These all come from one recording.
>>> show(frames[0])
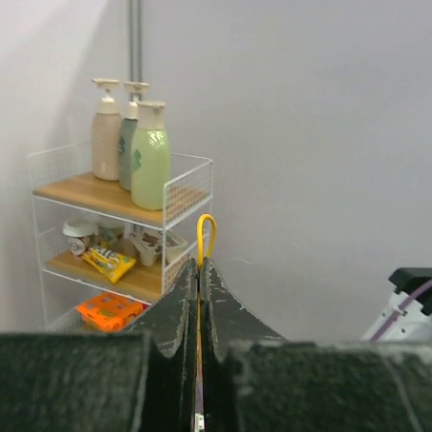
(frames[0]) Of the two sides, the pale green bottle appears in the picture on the left.
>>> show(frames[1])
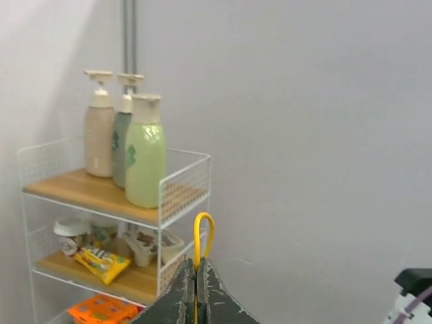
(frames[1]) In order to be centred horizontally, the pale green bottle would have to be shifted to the right.
